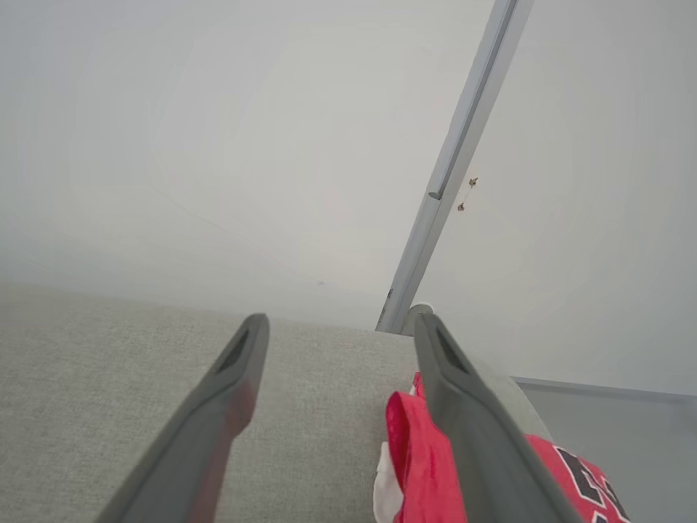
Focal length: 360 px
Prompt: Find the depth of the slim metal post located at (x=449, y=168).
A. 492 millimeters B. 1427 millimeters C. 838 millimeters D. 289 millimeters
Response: A

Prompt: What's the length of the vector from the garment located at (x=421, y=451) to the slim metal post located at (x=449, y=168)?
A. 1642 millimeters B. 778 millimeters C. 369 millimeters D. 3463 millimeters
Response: C

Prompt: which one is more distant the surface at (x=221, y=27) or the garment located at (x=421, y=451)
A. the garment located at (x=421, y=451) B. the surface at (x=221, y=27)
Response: B

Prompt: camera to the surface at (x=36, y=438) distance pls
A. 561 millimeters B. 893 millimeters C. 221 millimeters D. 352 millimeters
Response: C

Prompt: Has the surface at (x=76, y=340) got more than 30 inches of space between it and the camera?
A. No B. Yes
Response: A

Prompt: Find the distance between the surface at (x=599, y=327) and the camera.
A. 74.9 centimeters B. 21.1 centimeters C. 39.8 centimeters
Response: A

